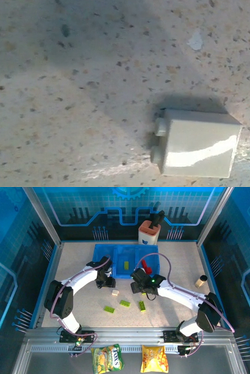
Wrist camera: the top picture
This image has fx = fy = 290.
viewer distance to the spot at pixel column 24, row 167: 6 inches
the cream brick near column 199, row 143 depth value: 6 inches
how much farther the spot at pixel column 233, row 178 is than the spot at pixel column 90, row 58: 1 inch
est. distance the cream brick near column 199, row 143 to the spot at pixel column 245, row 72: 2 inches
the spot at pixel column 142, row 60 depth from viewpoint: 6 inches
